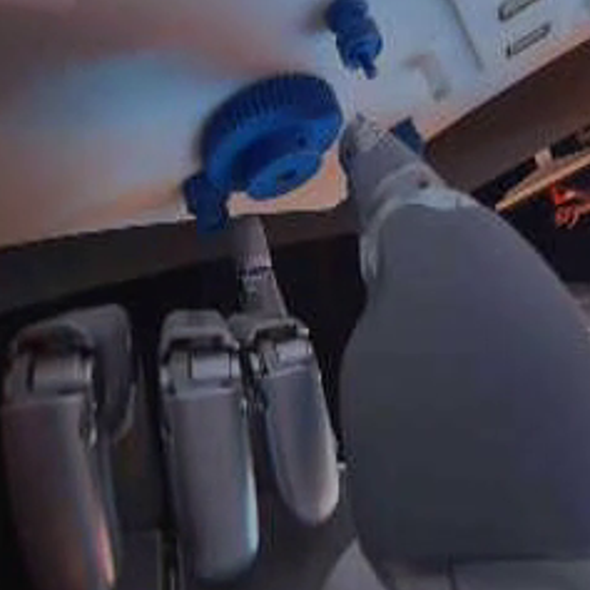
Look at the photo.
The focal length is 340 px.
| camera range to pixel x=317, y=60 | 11.0cm |
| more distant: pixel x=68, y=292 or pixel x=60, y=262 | pixel x=68, y=292 |
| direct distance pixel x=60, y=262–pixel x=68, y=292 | 5.2cm |
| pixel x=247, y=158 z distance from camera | 12.7cm |
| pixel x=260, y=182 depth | 13.4cm |
